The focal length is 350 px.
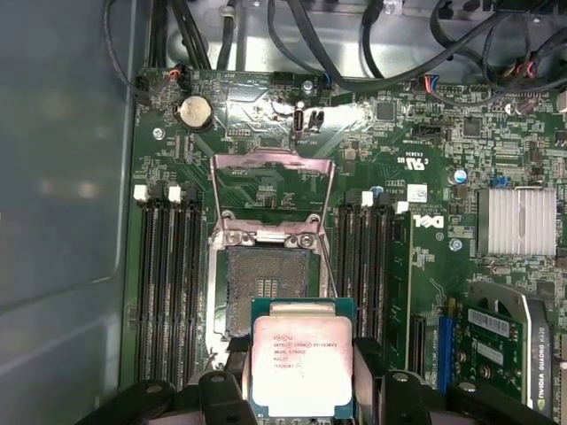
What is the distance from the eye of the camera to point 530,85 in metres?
0.228

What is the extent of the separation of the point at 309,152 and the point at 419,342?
13.8 cm

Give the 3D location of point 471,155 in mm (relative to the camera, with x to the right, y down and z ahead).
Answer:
(125, -41, 231)

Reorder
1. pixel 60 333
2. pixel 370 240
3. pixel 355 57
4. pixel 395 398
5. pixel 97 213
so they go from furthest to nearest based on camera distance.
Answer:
pixel 355 57 > pixel 370 240 > pixel 97 213 > pixel 60 333 > pixel 395 398

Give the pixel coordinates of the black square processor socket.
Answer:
(267, 283)

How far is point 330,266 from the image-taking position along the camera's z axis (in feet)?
0.731

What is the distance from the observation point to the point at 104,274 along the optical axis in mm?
200

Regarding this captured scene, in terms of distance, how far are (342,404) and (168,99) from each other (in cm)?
20.1

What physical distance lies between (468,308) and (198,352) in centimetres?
16.4

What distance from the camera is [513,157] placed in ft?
0.759

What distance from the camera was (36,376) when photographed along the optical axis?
14.6 centimetres

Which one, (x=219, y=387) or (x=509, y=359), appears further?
(x=509, y=359)

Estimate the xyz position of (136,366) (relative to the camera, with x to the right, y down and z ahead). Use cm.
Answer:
(-9.2, 9.4, 21.9)

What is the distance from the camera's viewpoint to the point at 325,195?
22.7cm

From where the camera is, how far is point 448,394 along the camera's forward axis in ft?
0.335

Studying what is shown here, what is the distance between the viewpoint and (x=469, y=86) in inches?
9.17

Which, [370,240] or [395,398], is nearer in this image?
[395,398]

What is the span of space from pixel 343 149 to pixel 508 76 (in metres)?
0.120
